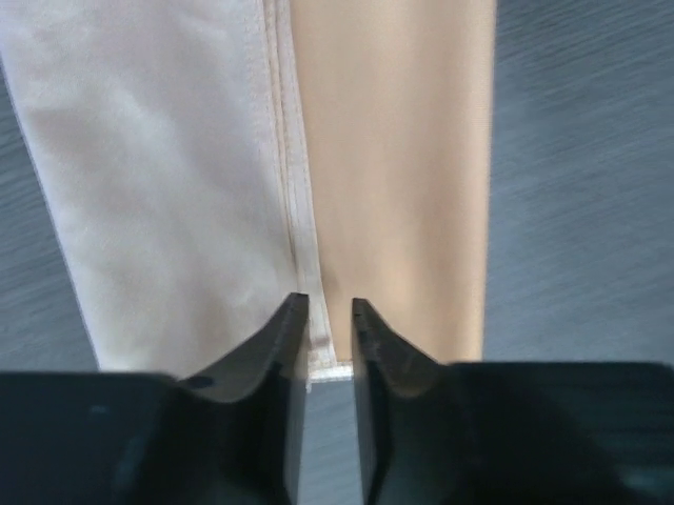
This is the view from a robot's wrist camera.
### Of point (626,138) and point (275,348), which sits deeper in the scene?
point (626,138)

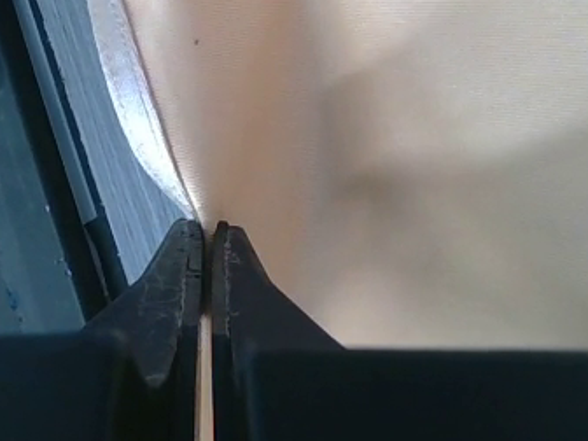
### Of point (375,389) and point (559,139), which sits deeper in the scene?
point (559,139)

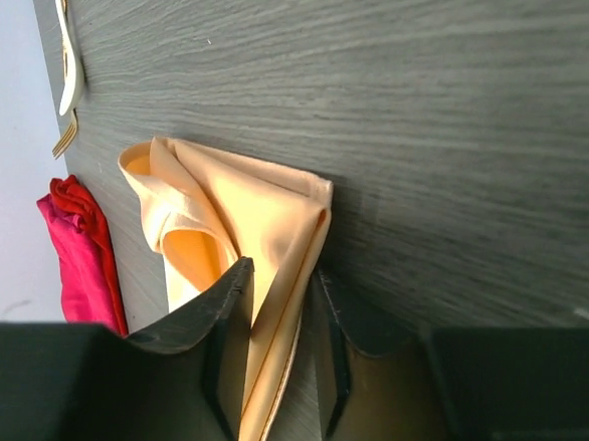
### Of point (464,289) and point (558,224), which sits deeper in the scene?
point (464,289)

